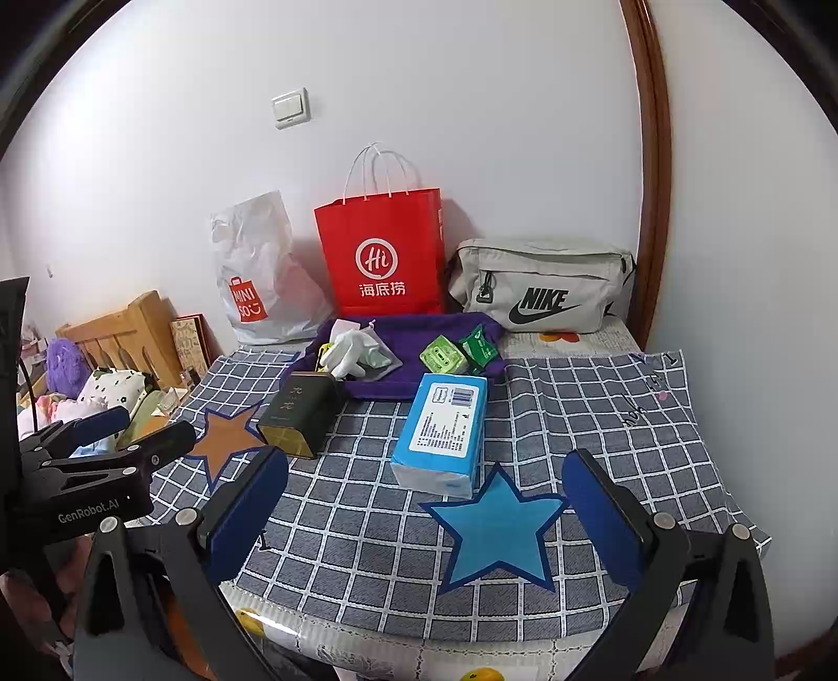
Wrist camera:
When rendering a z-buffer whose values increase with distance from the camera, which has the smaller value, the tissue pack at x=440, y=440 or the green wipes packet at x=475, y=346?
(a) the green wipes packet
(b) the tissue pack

b

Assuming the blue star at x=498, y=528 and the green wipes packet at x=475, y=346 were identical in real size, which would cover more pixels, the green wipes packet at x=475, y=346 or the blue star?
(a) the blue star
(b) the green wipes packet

a

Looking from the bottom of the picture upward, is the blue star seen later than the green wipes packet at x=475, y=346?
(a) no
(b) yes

a

